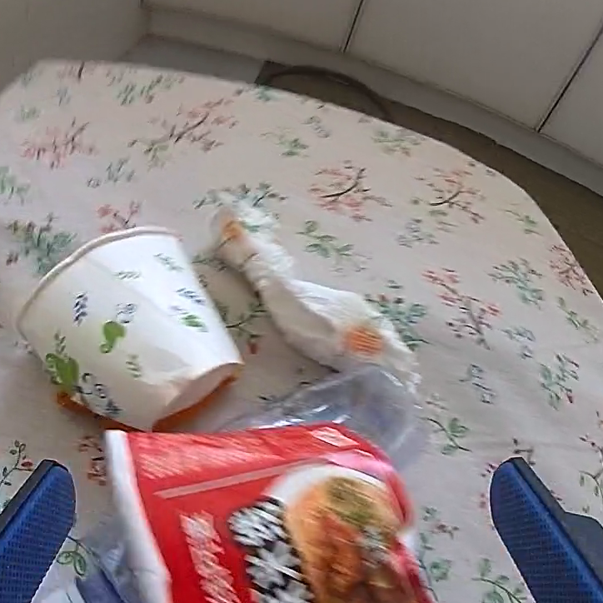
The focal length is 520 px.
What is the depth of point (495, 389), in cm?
27.7
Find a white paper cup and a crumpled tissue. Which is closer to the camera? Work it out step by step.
White paper cup: at (127, 329), depth ≈ 20.0 cm
Crumpled tissue: at (327, 313), depth ≈ 24.7 cm
Depths: 20.0 < 24.7
Closer: white paper cup
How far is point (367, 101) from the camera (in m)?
0.894
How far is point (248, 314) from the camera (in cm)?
26.5
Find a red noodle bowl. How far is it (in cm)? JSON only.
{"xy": [286, 571], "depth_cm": 13.8}
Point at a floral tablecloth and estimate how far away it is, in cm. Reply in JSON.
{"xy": [535, 297], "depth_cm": 33.8}
